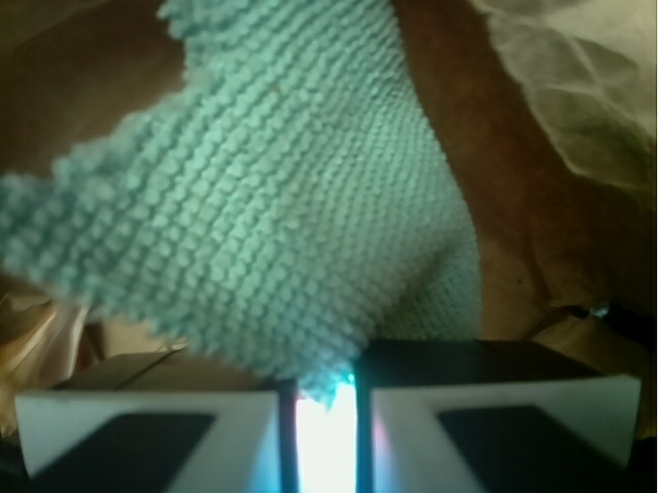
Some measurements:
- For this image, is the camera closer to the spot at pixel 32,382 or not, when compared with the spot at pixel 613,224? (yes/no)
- No
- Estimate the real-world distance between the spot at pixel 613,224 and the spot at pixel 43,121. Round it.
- It comes to 19 centimeters.
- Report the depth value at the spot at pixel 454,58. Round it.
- The camera is 11 centimeters from the spot at pixel 454,58.
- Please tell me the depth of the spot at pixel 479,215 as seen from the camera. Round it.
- 13 centimeters from the camera.
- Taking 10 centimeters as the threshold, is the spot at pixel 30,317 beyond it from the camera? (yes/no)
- Yes
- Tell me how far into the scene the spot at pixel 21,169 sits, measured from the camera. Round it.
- It's about 12 centimeters away.
